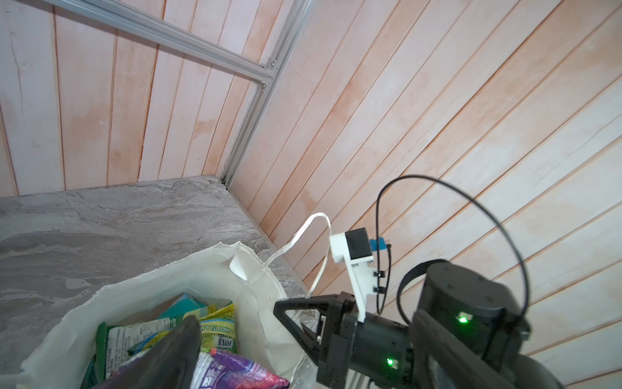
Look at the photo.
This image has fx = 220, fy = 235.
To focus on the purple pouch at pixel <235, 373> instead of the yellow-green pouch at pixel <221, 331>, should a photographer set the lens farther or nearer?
Nearer.
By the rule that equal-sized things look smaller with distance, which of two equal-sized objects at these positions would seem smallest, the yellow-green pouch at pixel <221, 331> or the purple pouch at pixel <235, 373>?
The yellow-green pouch.
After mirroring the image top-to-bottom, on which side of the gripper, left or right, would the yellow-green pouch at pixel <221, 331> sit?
Left.
